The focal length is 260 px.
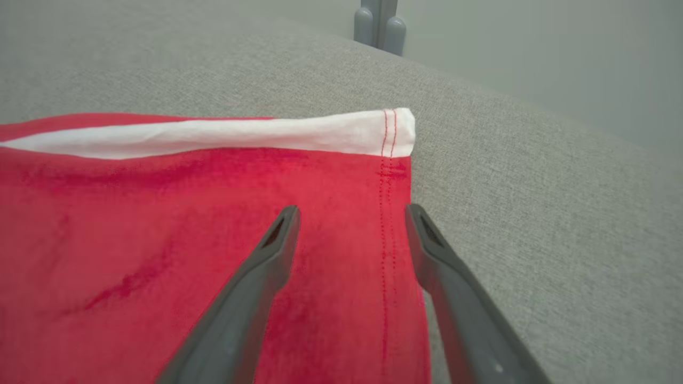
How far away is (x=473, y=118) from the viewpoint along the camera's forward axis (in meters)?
0.202

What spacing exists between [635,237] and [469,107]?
0.457 feet

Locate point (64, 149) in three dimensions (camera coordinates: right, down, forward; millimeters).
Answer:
(-170, -27, 155)

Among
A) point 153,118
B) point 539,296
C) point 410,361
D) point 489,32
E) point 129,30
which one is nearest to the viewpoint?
point 410,361

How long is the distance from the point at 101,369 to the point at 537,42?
22.46 inches

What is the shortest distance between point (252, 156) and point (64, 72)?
203 mm

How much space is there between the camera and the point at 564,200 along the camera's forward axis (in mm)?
172

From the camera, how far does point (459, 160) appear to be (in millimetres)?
183

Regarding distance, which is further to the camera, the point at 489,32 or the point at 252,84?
the point at 489,32

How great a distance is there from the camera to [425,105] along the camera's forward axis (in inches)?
8.11

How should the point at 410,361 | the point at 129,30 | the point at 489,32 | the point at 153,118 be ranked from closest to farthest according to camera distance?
the point at 410,361 < the point at 153,118 < the point at 129,30 < the point at 489,32

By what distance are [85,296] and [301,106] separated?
0.168 metres

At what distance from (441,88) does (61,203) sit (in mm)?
274

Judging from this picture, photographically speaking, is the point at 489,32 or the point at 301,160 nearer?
the point at 301,160

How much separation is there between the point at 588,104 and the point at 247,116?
0.516 meters

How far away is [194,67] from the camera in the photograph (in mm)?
217

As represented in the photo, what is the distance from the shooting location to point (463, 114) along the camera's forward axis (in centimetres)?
20.4

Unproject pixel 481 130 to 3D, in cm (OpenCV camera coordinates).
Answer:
(10.5, -4.7, 19.7)

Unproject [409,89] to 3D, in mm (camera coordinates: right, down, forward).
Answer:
(56, -84, 214)

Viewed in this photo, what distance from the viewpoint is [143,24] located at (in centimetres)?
25.0

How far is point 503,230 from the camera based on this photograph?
158mm

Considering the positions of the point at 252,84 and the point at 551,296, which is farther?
the point at 252,84

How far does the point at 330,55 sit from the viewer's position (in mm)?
235
